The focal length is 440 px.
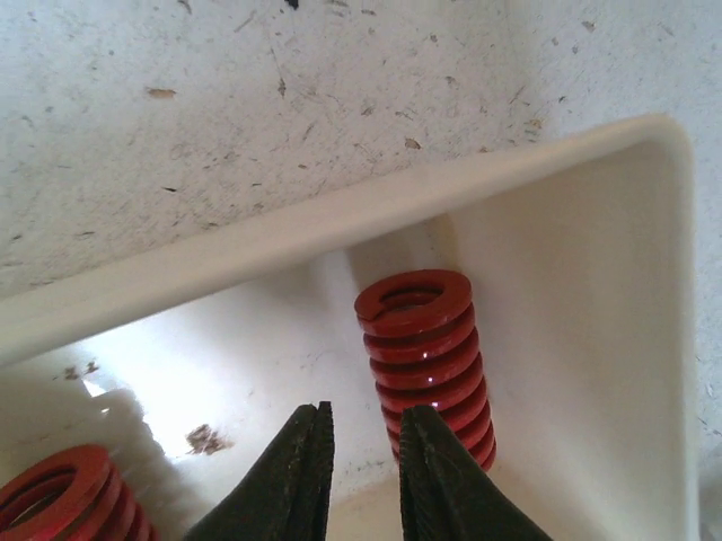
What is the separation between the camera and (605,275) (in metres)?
0.08

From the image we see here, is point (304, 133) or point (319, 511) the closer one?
point (319, 511)

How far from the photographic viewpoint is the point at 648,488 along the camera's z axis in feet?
0.28

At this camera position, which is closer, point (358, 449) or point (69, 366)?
point (69, 366)

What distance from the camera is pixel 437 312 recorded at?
0.330ft

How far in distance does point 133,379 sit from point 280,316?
0.131 feet

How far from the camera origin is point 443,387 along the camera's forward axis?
0.10 m

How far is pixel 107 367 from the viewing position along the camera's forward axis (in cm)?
10.8

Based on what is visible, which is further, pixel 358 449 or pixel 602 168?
pixel 358 449

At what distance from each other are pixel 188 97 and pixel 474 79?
0.247 ft

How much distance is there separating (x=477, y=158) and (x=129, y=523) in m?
0.13

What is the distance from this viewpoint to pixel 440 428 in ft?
0.25

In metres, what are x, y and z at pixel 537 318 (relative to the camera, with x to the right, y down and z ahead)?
(0.039, 0.010, 0.100)

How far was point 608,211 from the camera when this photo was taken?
7.2 centimetres

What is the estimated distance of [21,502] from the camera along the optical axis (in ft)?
0.32

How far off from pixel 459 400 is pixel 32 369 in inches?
4.01

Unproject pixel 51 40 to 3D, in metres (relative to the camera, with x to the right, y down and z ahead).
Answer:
(-0.067, -0.050, 0.092)
